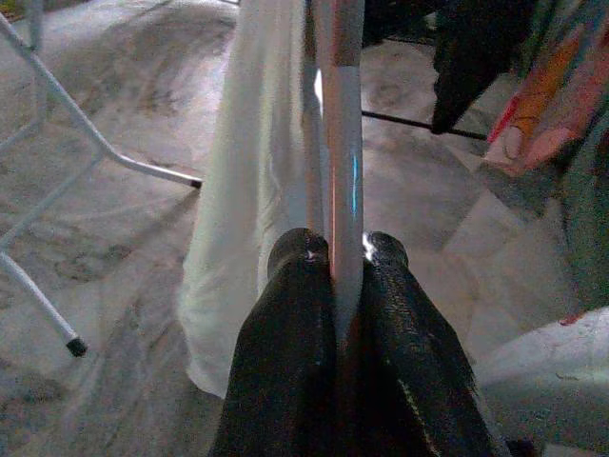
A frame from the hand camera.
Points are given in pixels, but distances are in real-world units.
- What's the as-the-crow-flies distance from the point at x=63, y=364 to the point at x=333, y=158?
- Approximately 83.4 centimetres
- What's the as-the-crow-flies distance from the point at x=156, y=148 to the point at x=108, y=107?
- Approximately 28.2 centimetres
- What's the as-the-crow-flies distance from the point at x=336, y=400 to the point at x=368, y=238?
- Approximately 3.2 centimetres
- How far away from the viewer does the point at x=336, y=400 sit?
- Approximately 6.3 centimetres
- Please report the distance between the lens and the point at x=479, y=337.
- Approximately 82.8 centimetres
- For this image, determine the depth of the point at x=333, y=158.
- Approximately 7.5 centimetres
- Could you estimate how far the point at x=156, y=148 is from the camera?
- Approximately 113.4 centimetres
